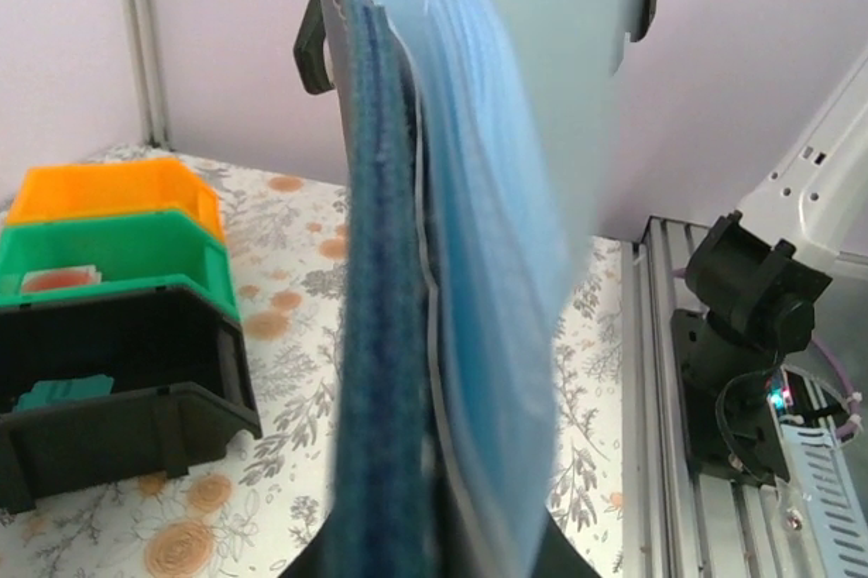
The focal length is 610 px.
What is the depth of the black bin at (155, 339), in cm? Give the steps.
Physical size ≈ 13.0 cm
Edge pixels: (61, 302), (98, 484)
Size in the image = √((98 - 61)² + (484 - 302)²) = 186 px
Depth = focal length · physical size / size in the image = 610 · 13.0 / 186 = 42.6 cm
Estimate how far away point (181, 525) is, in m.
0.380
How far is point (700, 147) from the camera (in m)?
0.739
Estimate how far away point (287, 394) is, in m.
0.482
